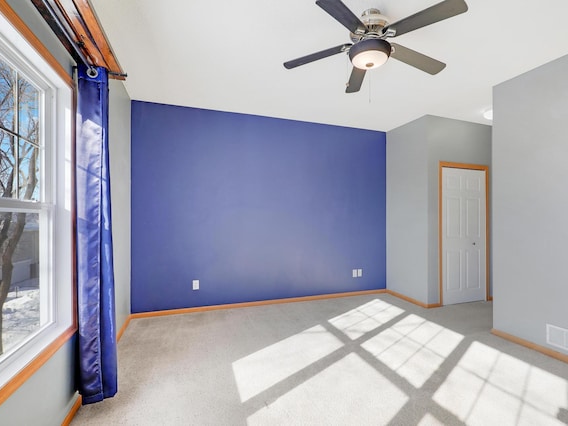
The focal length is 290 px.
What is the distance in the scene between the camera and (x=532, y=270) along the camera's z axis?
8.75ft

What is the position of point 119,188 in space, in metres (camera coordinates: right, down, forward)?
(-1.71, -0.26, 3.09)

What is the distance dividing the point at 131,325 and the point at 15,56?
2798mm

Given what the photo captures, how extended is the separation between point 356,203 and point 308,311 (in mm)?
1855

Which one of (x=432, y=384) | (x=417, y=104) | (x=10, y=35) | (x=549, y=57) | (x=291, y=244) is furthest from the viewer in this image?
(x=291, y=244)

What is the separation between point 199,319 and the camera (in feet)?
11.5

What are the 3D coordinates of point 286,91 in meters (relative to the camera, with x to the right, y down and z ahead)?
(0.03, -1.37, 3.25)

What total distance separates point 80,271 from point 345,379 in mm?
1984

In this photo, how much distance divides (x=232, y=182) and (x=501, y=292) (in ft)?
11.2

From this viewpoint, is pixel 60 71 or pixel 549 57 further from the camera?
pixel 549 57

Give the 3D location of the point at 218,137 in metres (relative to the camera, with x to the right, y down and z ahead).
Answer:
(-0.88, -1.02, 3.92)

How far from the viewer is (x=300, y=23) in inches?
82.9

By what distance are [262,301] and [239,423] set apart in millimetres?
2313

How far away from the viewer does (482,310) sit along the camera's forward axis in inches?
146

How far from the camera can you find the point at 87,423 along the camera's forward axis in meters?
1.78

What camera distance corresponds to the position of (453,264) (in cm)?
402

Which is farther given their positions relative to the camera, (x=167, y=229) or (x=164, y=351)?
(x=167, y=229)

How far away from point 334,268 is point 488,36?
129 inches

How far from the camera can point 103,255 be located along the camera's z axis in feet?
6.41

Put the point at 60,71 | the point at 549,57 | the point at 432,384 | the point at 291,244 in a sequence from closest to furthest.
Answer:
1. the point at 60,71
2. the point at 432,384
3. the point at 549,57
4. the point at 291,244

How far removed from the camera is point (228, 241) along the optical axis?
3944 mm

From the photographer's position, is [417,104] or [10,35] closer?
[10,35]

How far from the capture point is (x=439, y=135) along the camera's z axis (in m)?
3.92
